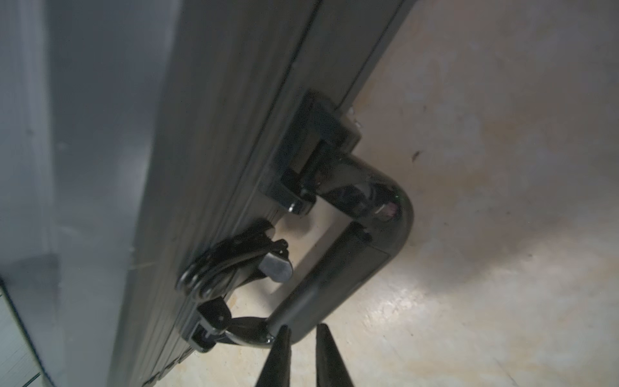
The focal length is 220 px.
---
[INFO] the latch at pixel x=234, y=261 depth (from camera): 8.5cm
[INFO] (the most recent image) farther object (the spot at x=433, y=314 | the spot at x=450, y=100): The spot at x=433, y=314
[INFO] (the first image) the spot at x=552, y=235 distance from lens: 7.9cm
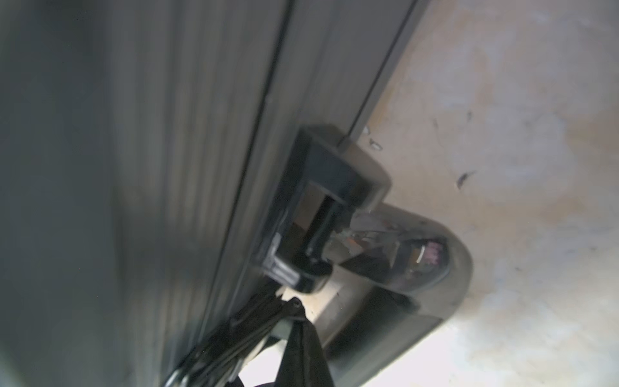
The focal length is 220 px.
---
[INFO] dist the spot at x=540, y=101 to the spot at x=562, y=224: 3.3cm
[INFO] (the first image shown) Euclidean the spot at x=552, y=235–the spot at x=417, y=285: 5.3cm
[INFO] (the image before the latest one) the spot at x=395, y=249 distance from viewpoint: 7.8cm
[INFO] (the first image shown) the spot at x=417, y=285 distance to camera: 10.8cm
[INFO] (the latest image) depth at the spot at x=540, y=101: 5.5cm
